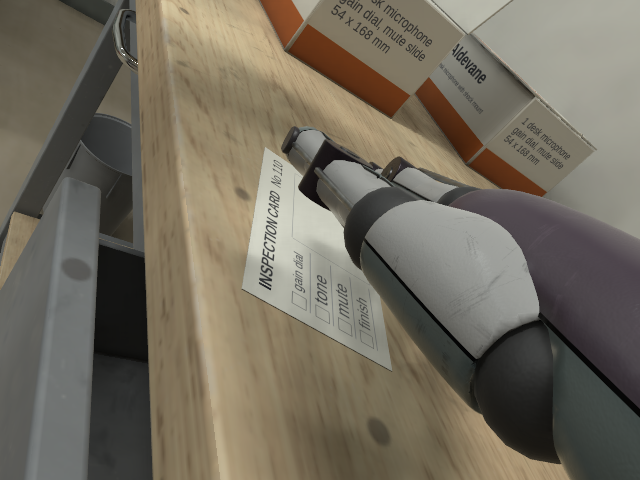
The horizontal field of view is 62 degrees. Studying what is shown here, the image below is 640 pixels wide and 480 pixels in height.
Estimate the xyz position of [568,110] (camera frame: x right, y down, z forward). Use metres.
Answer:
(0.404, -0.210, 0.868)

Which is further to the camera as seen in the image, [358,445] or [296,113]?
[296,113]

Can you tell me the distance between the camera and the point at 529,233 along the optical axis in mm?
95

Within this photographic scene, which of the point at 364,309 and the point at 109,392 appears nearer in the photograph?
the point at 364,309

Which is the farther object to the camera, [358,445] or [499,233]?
[358,445]

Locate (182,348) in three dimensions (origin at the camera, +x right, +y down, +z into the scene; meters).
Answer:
(-0.045, 0.036, 0.176)

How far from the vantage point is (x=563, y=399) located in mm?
71

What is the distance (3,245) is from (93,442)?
914mm

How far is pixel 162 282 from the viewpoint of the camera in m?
0.21

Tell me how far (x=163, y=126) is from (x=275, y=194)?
0.07 m

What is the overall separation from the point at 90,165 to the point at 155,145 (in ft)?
3.69

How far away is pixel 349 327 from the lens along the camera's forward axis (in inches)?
8.94

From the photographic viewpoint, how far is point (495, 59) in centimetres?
67.1

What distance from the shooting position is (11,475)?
16.1cm

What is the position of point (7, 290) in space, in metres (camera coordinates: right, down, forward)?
(-0.155, 0.025, 0.265)

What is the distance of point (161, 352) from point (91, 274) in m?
0.05

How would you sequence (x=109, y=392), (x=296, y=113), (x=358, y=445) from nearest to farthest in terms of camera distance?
(x=358, y=445)
(x=109, y=392)
(x=296, y=113)

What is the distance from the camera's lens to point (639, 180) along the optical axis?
74.6cm

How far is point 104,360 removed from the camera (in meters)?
0.32

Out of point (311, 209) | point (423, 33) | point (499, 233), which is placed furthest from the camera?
point (423, 33)

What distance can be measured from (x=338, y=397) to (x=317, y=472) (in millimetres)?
34

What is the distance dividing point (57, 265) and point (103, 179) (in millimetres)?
1180

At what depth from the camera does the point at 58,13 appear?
2.22 metres
